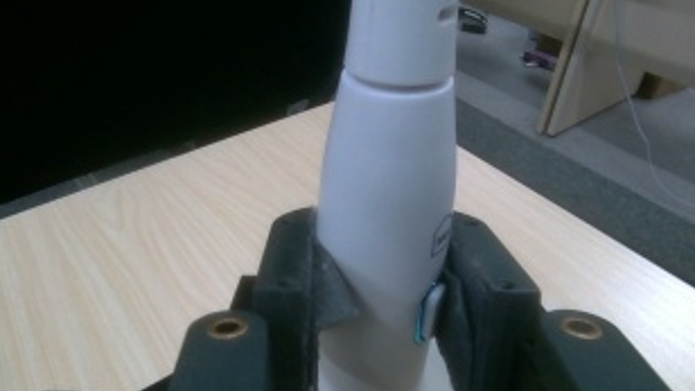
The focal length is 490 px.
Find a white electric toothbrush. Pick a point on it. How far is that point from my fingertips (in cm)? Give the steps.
Where the fingertips would meet: at (366, 252), depth ≈ 11.2 cm
White electric toothbrush: at (386, 188), depth ≈ 8.0 cm
Ahead = object depth - fingertip depth = 8.0 - 11.2 = -3.2 cm
Right of the fingertips ≈ 0.1 cm
Down from the fingertips ≈ -1.3 cm
Straight-line distance = √(ahead² + right² + down²) = √((-3.2)² + 0.1² + (-1.3)²) = 3.5 cm
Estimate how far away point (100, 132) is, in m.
0.585
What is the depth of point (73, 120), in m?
0.560
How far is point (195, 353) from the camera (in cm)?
6.5
